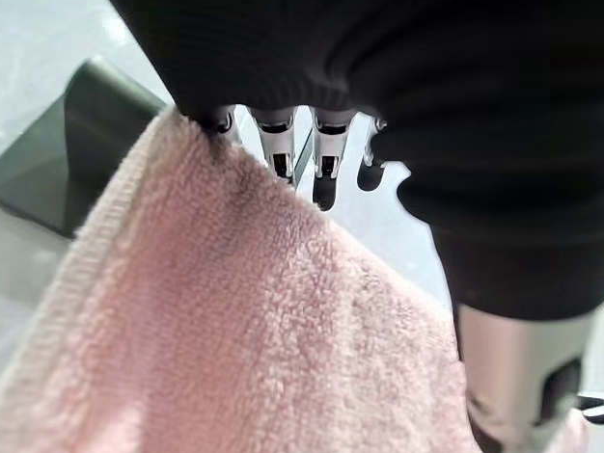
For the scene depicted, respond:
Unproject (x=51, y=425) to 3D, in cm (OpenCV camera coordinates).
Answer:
(-6.1, 4.8, 7.2)

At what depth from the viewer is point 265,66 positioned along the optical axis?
0.232 feet

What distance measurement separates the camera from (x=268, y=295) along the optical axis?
130 millimetres

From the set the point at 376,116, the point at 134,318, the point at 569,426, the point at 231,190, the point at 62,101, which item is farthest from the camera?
the point at 569,426

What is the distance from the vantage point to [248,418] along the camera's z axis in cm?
11.0

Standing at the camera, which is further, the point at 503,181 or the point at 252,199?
the point at 252,199

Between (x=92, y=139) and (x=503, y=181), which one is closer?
(x=503, y=181)

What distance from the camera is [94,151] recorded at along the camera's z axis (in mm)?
141

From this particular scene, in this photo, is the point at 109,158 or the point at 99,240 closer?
the point at 99,240

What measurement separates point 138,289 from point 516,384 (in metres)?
0.103

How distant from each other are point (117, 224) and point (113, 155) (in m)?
0.069

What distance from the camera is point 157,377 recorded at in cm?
9.3

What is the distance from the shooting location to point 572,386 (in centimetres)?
6.3

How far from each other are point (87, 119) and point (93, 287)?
86 millimetres

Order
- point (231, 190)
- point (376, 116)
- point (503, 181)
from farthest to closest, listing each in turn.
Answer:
point (231, 190) → point (376, 116) → point (503, 181)

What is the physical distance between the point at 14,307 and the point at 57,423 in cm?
7.6

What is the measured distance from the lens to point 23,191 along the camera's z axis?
0.442 feet

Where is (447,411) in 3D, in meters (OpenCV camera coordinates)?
(0.079, 0.101, 0.157)

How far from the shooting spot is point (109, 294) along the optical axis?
8.5cm

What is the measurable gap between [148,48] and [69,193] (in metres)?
0.103

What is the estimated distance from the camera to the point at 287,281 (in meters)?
0.137

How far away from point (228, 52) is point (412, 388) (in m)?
0.168

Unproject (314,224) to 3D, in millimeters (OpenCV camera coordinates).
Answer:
(6, -1, 150)
